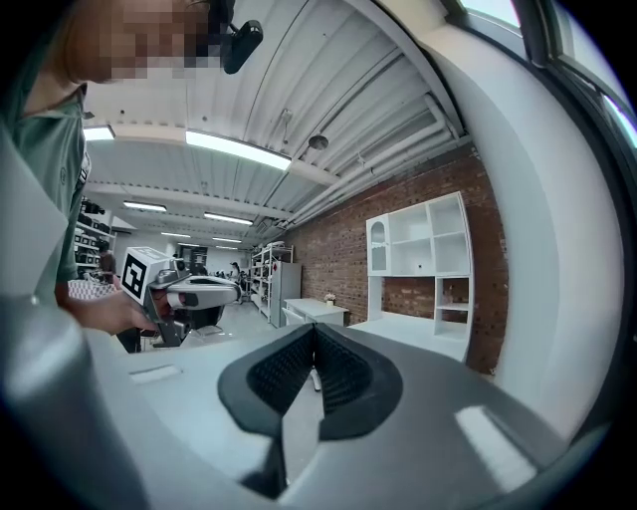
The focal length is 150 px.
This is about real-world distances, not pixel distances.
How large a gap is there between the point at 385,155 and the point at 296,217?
7.025ft

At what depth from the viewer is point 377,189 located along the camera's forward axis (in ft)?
6.282

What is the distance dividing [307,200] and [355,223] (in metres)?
1.435

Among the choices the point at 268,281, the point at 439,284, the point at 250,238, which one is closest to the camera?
the point at 439,284

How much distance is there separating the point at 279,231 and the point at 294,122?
10.853 feet

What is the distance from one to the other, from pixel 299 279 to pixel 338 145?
103.88 inches

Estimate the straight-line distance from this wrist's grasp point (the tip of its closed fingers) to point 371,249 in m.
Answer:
1.606

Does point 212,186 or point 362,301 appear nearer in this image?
point 362,301

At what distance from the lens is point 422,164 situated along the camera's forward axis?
137.7 cm

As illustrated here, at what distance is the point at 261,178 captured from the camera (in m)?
2.365

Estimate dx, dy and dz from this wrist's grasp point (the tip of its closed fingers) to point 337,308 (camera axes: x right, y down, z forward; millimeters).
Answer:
(332, 797, 2145)

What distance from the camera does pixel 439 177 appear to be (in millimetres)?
1228

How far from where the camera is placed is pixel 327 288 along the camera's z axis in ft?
8.627

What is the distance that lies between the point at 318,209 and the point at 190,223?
13.649 feet

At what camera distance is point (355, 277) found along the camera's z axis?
7.013ft

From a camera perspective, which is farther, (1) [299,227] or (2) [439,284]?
(1) [299,227]

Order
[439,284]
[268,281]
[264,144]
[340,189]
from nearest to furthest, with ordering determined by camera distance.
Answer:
[439,284] < [264,144] < [340,189] < [268,281]

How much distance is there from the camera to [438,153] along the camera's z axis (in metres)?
1.198

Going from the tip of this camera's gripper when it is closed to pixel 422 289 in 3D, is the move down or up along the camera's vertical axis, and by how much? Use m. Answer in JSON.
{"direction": "down", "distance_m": 0.317}

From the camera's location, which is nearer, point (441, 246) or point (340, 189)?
point (441, 246)

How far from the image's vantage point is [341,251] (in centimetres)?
242.2

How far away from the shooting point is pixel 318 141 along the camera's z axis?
1210 mm

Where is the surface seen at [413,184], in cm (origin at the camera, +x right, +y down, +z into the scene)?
(111.3, -79.1, 148.4)

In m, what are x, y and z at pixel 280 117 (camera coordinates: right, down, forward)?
(-0.387, -1.440, 1.253)

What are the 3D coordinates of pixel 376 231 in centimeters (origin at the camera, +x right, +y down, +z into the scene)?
(64.8, -23.7, 156.6)

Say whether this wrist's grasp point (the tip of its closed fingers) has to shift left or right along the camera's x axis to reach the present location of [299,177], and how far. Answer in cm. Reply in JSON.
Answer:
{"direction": "left", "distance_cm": 29.4}

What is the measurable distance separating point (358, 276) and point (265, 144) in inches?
85.18
